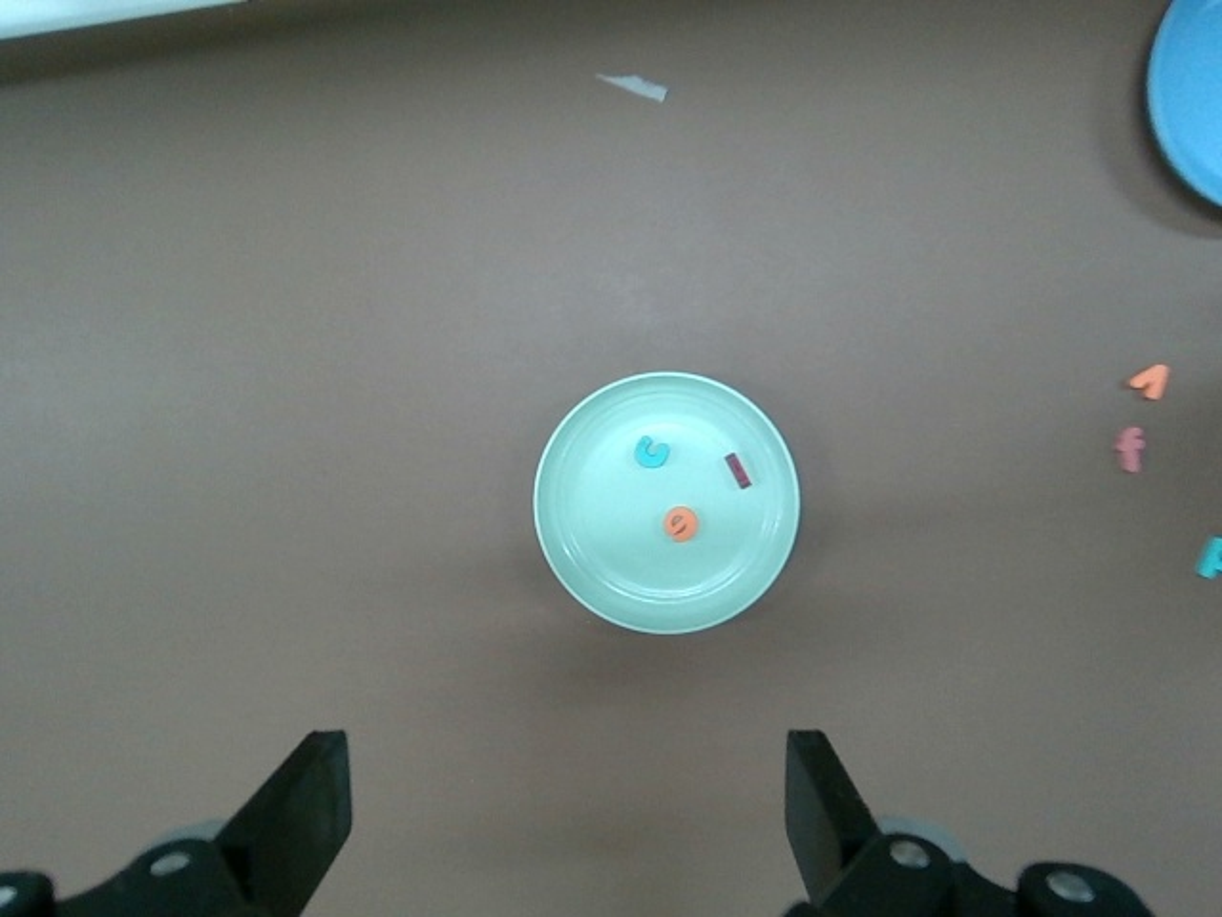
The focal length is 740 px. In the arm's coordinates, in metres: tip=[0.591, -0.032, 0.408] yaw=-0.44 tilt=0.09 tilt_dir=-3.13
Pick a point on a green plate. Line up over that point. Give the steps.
Green plate: pixel (634, 457)
Spot straight below the gripper: (647, 479)
Error right in the image ≈ -0.009 m
Error up in the image ≈ 0.018 m
Image right, in the arm's axes = (cos(yaw), sin(yaw)) = (cos(-0.44), sin(-0.44)) = (0.905, -0.426)
Image up, in the arm's axes = (-sin(yaw), cos(yaw)) = (0.426, 0.905)
Move = error right × image right + error up × image up = -0.009 × (0.905, -0.426) + 0.018 × (0.426, 0.905) = (0.000, 0.020) m
Target = tip + move = (0.591, -0.032) + (0.000, 0.020) = (0.591, -0.012) m
Length of the move = √(0.000² + 0.020²) = 0.02000 m
Already lined up (within 0.02 m)? 0.02000 ≥ 0.02, so no
